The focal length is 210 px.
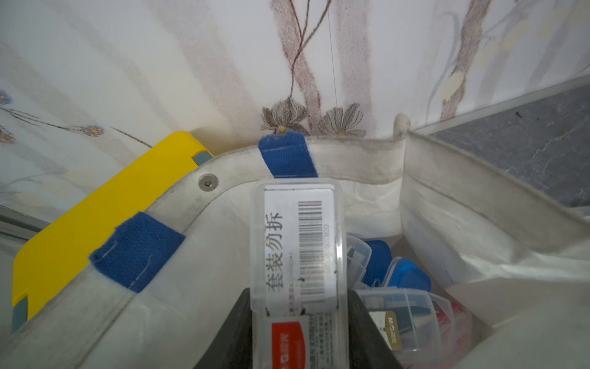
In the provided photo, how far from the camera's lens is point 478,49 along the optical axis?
31.5 centimetres

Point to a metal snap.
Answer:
[208, 183]

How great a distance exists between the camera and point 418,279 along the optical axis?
0.597ft

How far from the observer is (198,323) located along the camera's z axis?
0.502 ft

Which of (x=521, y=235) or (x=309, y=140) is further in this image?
(x=309, y=140)

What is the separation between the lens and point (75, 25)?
207 millimetres

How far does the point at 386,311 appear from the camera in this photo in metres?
0.152

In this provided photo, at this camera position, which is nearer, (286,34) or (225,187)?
(225,187)

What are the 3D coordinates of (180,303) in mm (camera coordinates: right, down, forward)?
(-84, 79, 144)

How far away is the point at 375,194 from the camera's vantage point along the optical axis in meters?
0.131

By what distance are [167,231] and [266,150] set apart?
86mm

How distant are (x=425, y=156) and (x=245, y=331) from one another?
0.102m

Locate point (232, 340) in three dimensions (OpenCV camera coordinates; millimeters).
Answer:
(-22, 48, 68)

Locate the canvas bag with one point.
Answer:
(463, 197)

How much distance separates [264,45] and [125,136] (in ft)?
0.774

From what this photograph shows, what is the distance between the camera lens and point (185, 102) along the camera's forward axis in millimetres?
283

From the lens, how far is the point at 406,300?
0.503ft

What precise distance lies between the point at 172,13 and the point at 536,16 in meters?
0.479

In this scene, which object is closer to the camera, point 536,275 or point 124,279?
point 536,275
